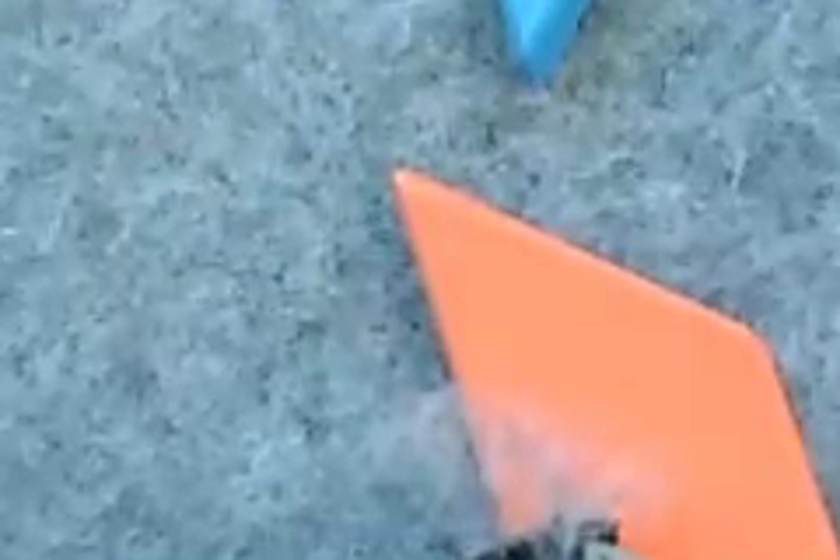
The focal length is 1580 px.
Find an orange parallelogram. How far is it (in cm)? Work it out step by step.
Pixel: (621, 400)
Endpoints: (606, 517), (704, 308)
Span in pixels = √((704 - 606)² + (517 - 308)²) = 231 px
Real span ≈ 1.9 cm
Depth = focal length · real span / span in pixels = 1580 · 1.9 / 231 = 13.0 cm
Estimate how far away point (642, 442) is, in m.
0.127
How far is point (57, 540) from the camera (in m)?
0.144
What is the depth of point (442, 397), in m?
0.138
